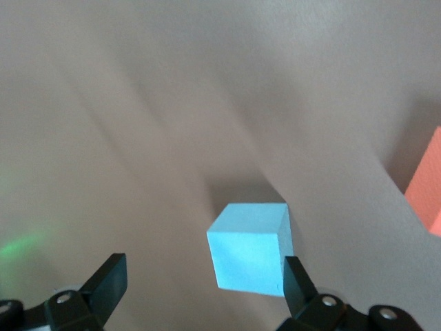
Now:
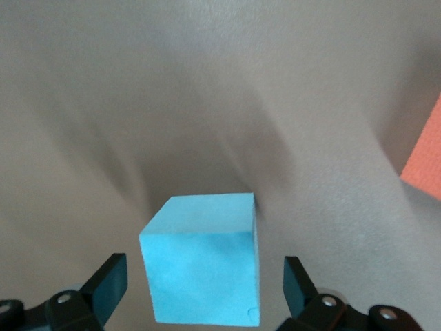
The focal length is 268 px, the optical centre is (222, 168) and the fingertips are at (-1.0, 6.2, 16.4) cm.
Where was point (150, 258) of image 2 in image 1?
[214, 247]
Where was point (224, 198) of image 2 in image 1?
[264, 206]
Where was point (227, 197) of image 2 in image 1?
[266, 206]
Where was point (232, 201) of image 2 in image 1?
[269, 209]
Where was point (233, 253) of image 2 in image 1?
[265, 247]
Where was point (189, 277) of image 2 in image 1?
[238, 261]
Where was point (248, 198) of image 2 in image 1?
[281, 207]
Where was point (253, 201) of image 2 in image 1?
[286, 209]
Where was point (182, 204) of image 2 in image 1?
[235, 210]
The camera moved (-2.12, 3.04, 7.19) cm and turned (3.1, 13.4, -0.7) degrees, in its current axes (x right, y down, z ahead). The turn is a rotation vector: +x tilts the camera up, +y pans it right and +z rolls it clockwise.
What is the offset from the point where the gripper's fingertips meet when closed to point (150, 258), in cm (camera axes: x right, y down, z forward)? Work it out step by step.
Match in image 1: (214, 247)
Lens distortion: small
Corrected for the turn = (214, 247) rotated by (-3.1, -13.4, 0.7) degrees = (148, 266)
Disparity in y = 266 - 258 = 8 px, too small to triangulate
Estimated depth: about 14.5 cm
Right of the camera = (x - centre x) * depth / focal length = (150 - 222) * 14.5 / 268 = -3.9 cm
Down from the camera = (y - centre y) * depth / focal length = (258 - 168) * 14.5 / 268 = 4.9 cm
Offset = (right, down, depth) - fingertips = (-3.9, 4.9, 14.5) - (-1.0, 6.2, 16.4) = (-2.9, -1.3, -1.9) cm
Would closing now pinch that exact spot? maybe
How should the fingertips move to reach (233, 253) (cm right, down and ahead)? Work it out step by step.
Match in image 1: (265, 247)
Lens distortion: small
Corrected for the turn = (265, 247) rotated by (-3.1, -13.4, 0.7) degrees = (201, 262)
Disparity in x = 201 - 233 = -32 px
Pixels from centre = 201 - 222 = -21 px
Depth = (focal length * move right - pixels from centre * move ahead) / disparity = (268 * (-2.12) - (-21) * 7.19) / (-32) = (-568.16 - (-150.99)) / (-32) = -417.17 / (-32) = 13.0 cm
Right of the camera = (x - centre x) * depth / focal length = (233 - 222) * 13.0 / 268 = 0.5 cm
Down from the camera = (y - centre y) * depth / focal length = (253 - 168) * 13.0 / 268 = 4.1 cm
Offset = (right, down, depth) - fingertips = (0.5, 4.1, 13.0) - (-1.0, 6.2, 16.4) = (1.5, -2.1, -3.4) cm
Would closing now pinch that exact spot? no
